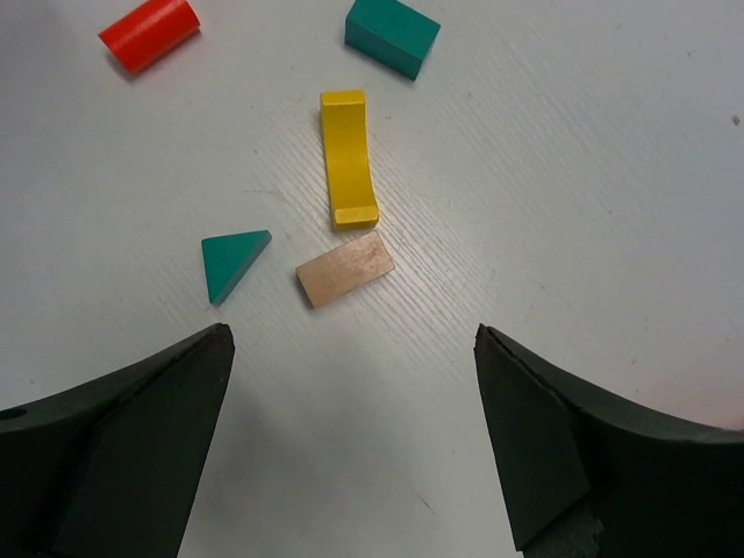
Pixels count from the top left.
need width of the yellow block Edge to edge, the yellow block spans 1.0 inches.
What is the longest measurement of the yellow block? The maximum extent of the yellow block is roughly 3.0 inches.
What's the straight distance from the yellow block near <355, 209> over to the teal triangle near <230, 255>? In the real scene, the yellow block near <355, 209> and the teal triangle near <230, 255> are separated by 2.8 inches, point to point.
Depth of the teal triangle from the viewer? Relative to the camera, the teal triangle sits at a depth of 9.5 inches.
